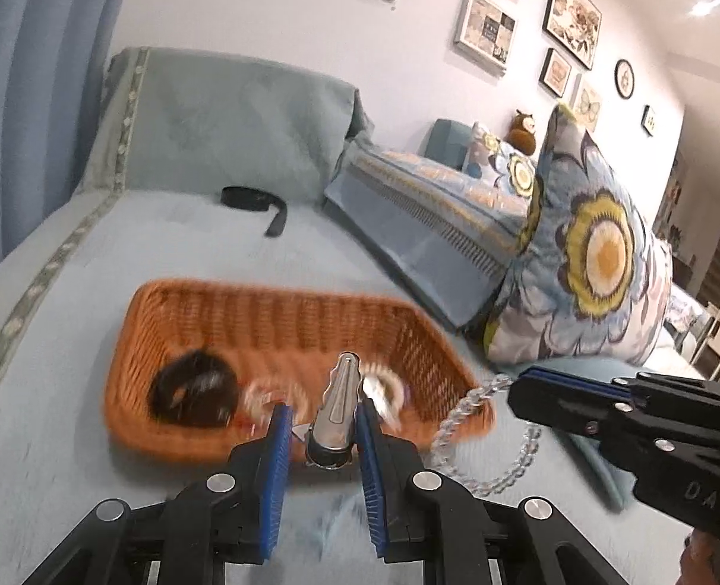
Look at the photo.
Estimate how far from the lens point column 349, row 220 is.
0.993 m
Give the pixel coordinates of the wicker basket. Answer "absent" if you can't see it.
column 208, row 293
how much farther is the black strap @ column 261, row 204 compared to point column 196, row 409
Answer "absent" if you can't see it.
0.728 m
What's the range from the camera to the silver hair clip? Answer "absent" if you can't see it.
0.129 m
